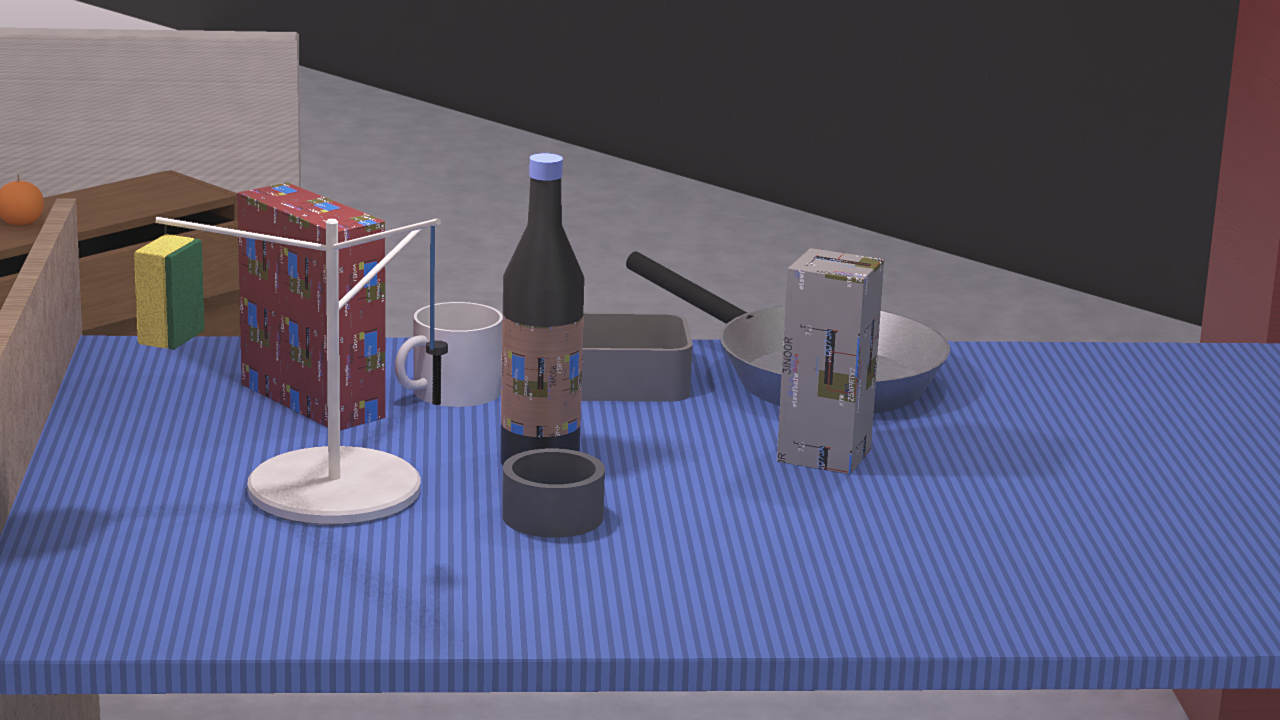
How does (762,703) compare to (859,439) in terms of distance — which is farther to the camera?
(762,703)

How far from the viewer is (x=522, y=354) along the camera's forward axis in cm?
233.5

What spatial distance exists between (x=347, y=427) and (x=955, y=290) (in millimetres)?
2709

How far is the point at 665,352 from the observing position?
254.8 cm

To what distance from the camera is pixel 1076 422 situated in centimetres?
255.0

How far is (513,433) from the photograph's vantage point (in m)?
2.368

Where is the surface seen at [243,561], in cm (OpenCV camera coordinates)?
(-34.3, 17.5, 217.5)

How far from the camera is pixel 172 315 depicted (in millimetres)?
2174

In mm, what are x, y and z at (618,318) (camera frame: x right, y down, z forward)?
(-23, -44, 2649)

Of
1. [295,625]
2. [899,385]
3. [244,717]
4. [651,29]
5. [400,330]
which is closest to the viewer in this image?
[295,625]

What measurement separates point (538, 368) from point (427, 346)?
20.4 cm

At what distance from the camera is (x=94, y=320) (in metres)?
3.302

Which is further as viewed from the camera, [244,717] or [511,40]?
[511,40]

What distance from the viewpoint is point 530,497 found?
7.331 feet

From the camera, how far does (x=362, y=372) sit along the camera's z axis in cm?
246.2

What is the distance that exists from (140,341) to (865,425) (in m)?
0.699

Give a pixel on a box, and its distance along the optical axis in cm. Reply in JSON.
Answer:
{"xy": [829, 360], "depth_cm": 237.2}

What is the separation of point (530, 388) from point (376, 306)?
20.4 cm
